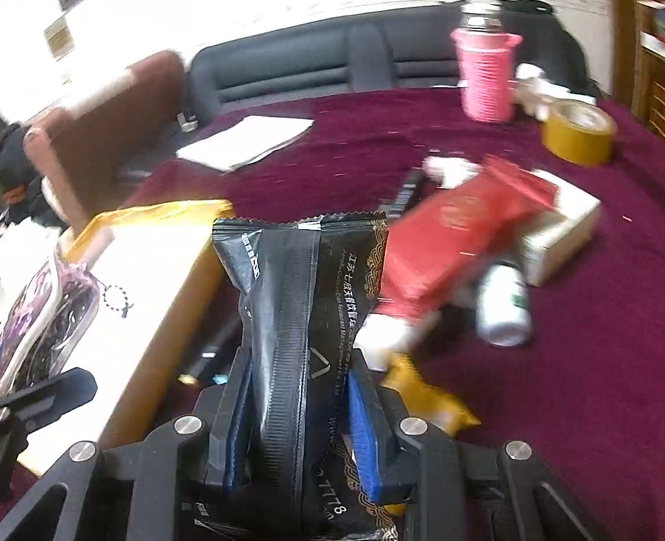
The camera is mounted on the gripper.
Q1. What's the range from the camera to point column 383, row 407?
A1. Approx. 8.9 centimetres

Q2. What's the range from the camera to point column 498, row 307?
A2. Approx. 22.1 centimetres

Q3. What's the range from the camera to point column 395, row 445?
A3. Approx. 7.6 centimetres

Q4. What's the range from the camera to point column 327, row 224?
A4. Approx. 12.7 centimetres

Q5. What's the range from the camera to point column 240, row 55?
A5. Approx. 136.2 centimetres

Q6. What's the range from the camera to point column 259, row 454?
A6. Approx. 8.4 centimetres

